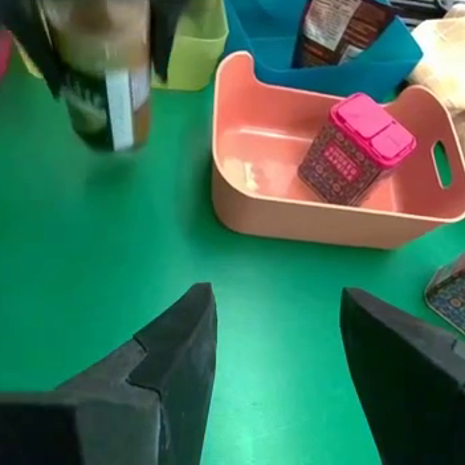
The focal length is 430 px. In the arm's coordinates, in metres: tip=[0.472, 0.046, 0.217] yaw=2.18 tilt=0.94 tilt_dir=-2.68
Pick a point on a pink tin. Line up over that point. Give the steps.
Pink tin: pixel (362, 145)
Spot straight below the gripper: (195, 423)
Error right in the image ≈ 0.107 m
Error up in the image ≈ 0.187 m
Image right, in the arm's axes = (cos(yaw), sin(yaw)) = (cos(2.18), sin(2.18)) = (-0.572, 0.820)
Image up, in the arm's axes = (-sin(yaw), cos(yaw)) = (-0.820, -0.572)
Move = error right · image right + error up · image up = 0.107 · (-0.572, 0.820) + 0.187 · (-0.820, -0.572) = (-0.215, -0.019) m
New position = tip + move = (0.472, 0.046) + (-0.215, -0.019) = (0.257, 0.027) m
Length of the move = √((-0.215)² + (-0.019)²) = 0.216 m
Lined up before the move (within 0.02 m)? 0.216 ≥ 0.02, so no
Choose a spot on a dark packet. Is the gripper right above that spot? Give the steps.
Dark packet: pixel (345, 21)
Spot straight below the gripper: (195, 423)
Error right in the image ≈ 0.114 m
Error up in the image ≈ 0.346 m
Image right, in the arm's axes = (cos(yaw), sin(yaw)) = (cos(2.18), sin(2.18)) = (-0.572, 0.820)
Image up, in the arm's axes = (-sin(yaw), cos(yaw)) = (-0.820, -0.572)
Move = error right · image right + error up · image up = 0.114 · (-0.572, 0.820) + 0.346 · (-0.820, -0.572) = (-0.349, -0.104) m
New position = tip + move = (0.472, 0.046) + (-0.349, -0.104) = (0.123, -0.058) m
Length of the move = √((-0.349)² + (-0.104)²) = 0.364 m
Lined up (within 0.02 m)? 0.364 ≥ 0.02, so no
